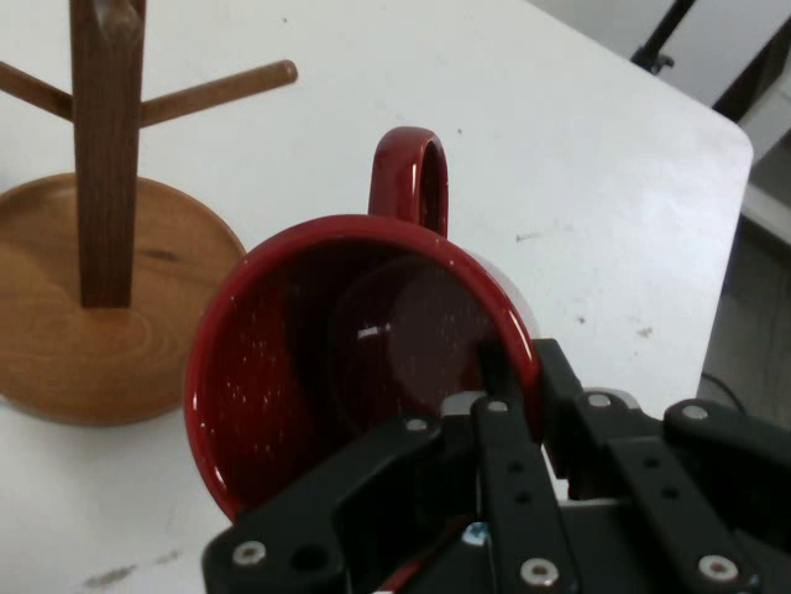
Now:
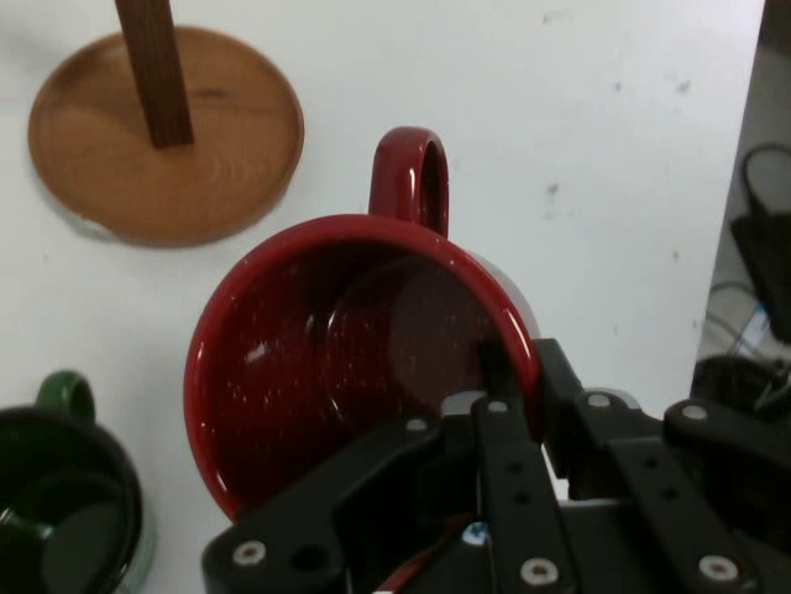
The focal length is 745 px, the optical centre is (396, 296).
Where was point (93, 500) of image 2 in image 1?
out of view
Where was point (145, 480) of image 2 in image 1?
out of view
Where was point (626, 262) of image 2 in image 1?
hidden
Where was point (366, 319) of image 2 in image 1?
moved
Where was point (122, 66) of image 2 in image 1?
[68, 208]
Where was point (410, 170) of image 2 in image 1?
moved
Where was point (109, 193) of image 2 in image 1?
[16, 351]
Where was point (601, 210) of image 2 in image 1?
hidden
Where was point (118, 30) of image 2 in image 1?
[71, 170]
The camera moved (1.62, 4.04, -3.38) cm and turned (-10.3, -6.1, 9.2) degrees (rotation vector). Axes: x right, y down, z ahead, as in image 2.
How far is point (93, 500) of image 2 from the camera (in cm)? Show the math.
Same point in image 1: out of view, so can't triangulate
Depth ≈ 35.4 cm
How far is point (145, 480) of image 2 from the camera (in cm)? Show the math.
Same point in image 1: out of view, so can't triangulate
Depth ≈ 35.9 cm
